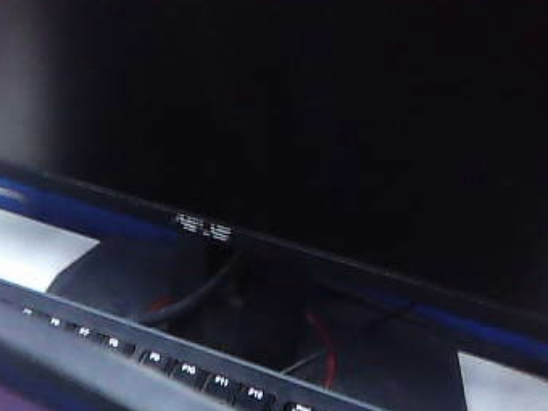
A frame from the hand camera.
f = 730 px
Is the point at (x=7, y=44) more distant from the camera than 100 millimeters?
Yes.
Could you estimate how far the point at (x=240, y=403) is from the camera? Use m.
0.38 meters.
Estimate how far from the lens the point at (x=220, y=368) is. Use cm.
40 centimeters.
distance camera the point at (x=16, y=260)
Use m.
0.51 meters.
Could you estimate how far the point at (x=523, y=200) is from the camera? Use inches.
11 inches.
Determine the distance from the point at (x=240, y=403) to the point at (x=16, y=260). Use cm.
22 centimeters.
